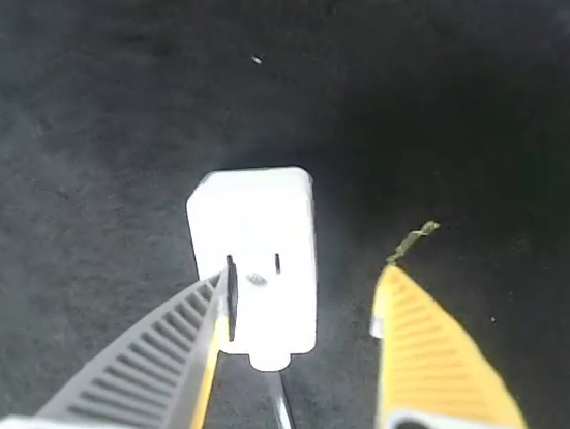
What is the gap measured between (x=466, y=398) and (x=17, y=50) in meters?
0.16

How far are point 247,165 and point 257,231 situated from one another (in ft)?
0.13

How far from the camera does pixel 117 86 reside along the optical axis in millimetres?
150

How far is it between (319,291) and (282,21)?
8.6 cm

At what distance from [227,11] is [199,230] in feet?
0.22

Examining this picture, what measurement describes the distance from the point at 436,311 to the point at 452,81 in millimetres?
66

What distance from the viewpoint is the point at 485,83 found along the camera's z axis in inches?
5.25

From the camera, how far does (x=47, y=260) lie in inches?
6.84

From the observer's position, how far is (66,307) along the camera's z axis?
17.8cm

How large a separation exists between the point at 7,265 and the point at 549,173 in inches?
7.49

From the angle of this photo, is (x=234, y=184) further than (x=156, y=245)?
No

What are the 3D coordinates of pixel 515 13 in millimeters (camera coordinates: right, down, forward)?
(61, -53, 128)

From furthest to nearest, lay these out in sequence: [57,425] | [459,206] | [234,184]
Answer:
[459,206] > [234,184] > [57,425]

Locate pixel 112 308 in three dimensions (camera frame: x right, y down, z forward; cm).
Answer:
(-6.5, 3.5, 17.5)

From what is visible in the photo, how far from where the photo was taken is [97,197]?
0.534ft

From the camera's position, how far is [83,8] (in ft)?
0.48

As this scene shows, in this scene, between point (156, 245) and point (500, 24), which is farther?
point (156, 245)

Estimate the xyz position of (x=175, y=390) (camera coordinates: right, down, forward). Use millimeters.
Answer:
(-21, 33, 88)

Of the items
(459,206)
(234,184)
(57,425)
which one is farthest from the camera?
(459,206)

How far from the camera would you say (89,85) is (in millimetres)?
152

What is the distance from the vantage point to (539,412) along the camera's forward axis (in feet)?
0.52

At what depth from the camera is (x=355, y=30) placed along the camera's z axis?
0.14 meters

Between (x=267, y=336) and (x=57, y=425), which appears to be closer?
(x=57, y=425)
